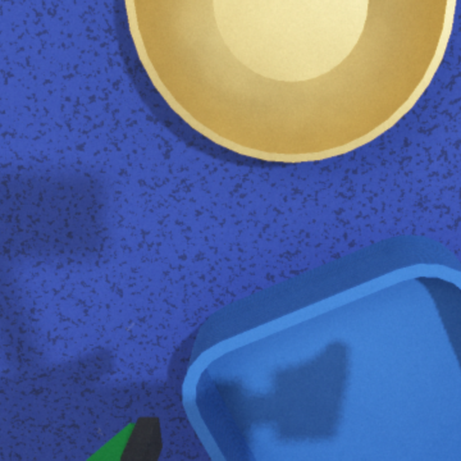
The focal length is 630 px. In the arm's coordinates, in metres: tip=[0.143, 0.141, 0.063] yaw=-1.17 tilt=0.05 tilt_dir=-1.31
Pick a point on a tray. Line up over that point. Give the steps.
Tray: at (355, 364)
Where the gripper would land: (309, 269)
Offset right in the picture ≈ 0.020 m
Offset up in the picture ≈ -0.049 m
Picture right, in the arm's axes = (cos(yaw), sin(yaw)) = (cos(-1.17), sin(-1.17)) = (0.390, -0.921)
Picture up, in the arm's axes = (-sin(yaw), cos(yaw)) = (0.921, 0.390)
Move = offset right × picture right + offset up × picture up = 0.020 × (0.390, -0.921) + (-0.049) × (0.921, 0.390) = (-0.037, -0.038) m
New position = tip + move = (0.143, 0.141) + (-0.037, -0.038) = (0.106, 0.103) m
Distance to move = √((-0.037)² + (-0.038)²) = 0.053 m
Already lined up (within 0.02 m)? 0.053 ≥ 0.02, so no
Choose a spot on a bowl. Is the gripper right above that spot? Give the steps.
Bowl: at (291, 68)
Where the gripper would land: (309, 269)
Offset right in the picture ≈ -0.004 m
Offset up in the picture ≈ 0.090 m
Picture right, in the arm's axes = (cos(yaw), sin(yaw)) = (cos(-1.17), sin(-1.17)) = (0.390, -0.921)
Picture up, in the arm's axes = (-sin(yaw), cos(yaw)) = (0.921, 0.390)
Move = offset right × picture right + offset up × picture up = -0.004 × (0.390, -0.921) + 0.090 × (0.921, 0.390) = (0.081, 0.039) m
New position = tip + move = (0.143, 0.141) + (0.081, 0.039) = (0.224, 0.180) m
Distance to move = √(0.081² + 0.039²) = 0.090 m
Lined up (within 0.02 m)? 0.090 ≥ 0.02, so no
